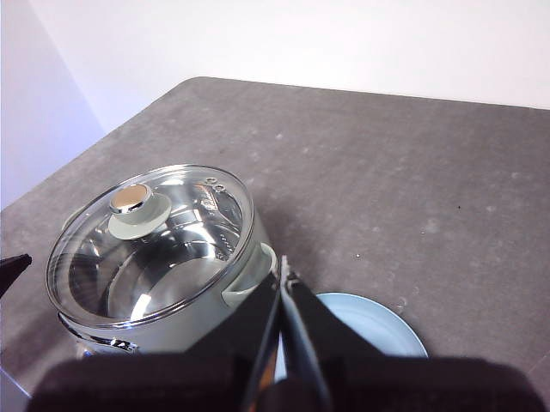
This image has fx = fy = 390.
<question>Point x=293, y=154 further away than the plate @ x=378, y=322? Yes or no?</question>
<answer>Yes</answer>
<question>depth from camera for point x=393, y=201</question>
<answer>Roughly 58.9 cm</answer>
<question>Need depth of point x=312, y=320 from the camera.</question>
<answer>Roughly 9.3 cm</answer>
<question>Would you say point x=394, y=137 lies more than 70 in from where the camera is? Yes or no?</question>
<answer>No</answer>
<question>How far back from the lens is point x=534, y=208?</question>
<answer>Roughly 52.8 cm</answer>
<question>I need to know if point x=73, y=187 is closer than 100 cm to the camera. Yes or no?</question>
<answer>Yes</answer>
